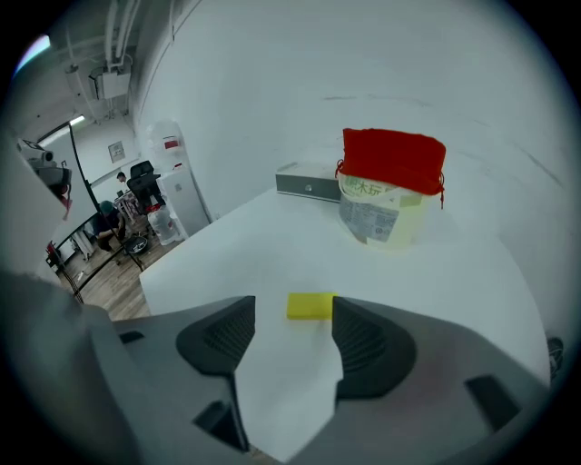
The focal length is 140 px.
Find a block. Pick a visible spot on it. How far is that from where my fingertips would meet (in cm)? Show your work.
Where the fingertips would meet: pixel (281, 295), depth ≈ 10.7 cm
Block: pixel (310, 307), depth ≈ 14.2 cm
Ahead = object depth − fingertip depth = 14.2 − 10.7 = 3.5 cm
Right of the fingertips ≈ 3.0 cm
Down from the fingertips ≈ 3.2 cm
Total distance = √(ahead² + right² + down²) = √(3.5² + 3.0² + 3.2²) = 5.6 cm
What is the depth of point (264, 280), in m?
0.191
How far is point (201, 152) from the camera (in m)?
0.808
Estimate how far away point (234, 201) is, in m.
0.888
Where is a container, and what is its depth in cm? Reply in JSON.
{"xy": [389, 196], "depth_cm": 16.4}
